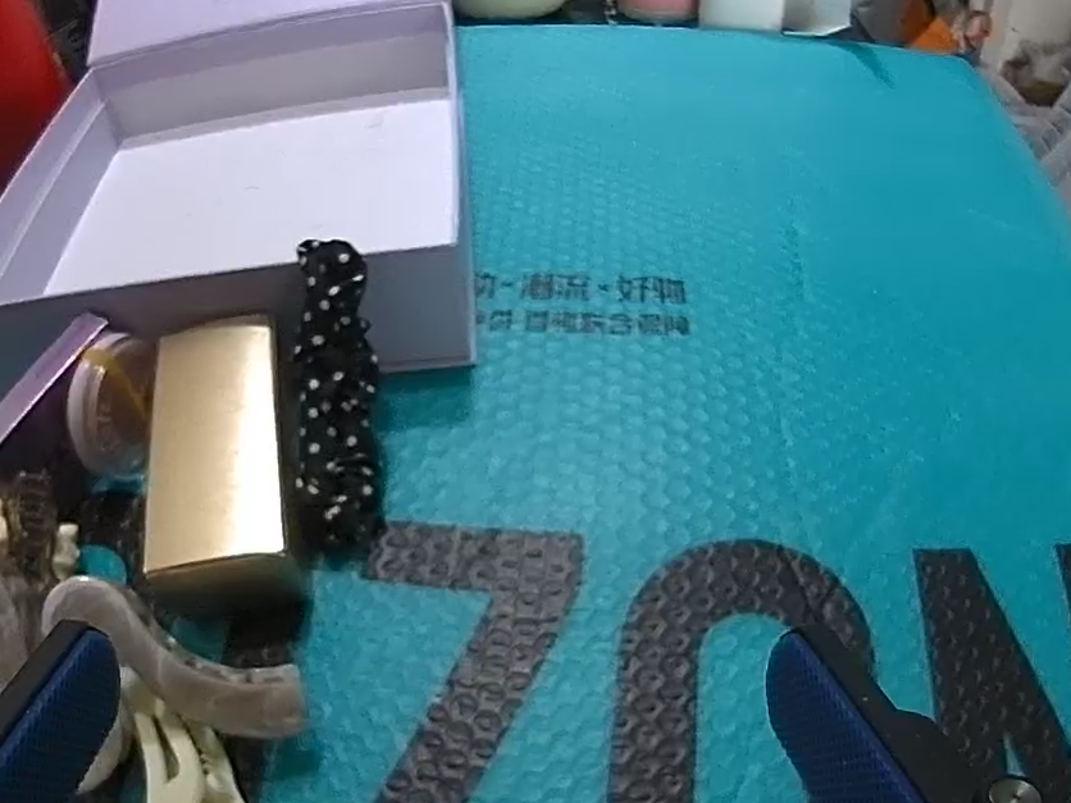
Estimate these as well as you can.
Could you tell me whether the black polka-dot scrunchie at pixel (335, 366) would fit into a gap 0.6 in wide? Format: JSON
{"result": false}
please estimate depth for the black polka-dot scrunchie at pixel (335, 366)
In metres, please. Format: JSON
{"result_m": 0.253}
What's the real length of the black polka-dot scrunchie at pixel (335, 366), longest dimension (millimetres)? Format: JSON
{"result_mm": 101}
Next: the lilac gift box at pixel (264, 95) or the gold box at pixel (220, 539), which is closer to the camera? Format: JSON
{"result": "gold box"}
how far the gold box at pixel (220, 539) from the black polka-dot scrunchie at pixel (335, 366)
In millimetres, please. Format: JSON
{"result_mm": 67}
